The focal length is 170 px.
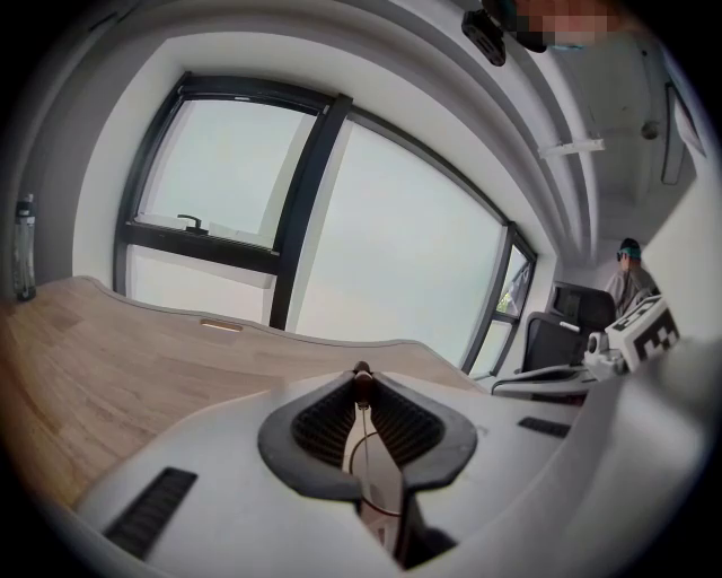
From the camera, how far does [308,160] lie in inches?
23.94

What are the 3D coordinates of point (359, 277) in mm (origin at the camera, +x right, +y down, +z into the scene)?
(-7, -62, 919)

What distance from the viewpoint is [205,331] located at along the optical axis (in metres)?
0.317

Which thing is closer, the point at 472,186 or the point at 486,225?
the point at 472,186

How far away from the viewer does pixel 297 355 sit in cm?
36.5

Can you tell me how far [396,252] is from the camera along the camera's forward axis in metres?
0.963

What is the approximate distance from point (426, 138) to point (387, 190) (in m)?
0.415

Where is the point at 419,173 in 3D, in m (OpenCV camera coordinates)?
(0.359, -0.711, 0.903)

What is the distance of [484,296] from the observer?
1.389 m

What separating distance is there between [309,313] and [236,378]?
2.088 ft

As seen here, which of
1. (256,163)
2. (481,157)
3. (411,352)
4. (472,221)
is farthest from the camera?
(472,221)

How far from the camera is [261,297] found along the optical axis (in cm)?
74.4

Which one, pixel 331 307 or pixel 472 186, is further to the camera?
pixel 472 186

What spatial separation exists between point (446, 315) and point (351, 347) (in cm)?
102.6

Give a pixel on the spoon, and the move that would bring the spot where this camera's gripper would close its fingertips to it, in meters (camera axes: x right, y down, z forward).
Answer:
[363,390], offset (-0.006, 0.008, -0.015)

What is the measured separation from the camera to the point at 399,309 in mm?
1062

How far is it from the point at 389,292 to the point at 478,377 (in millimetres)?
1831

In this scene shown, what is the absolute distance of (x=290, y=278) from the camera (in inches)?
27.45
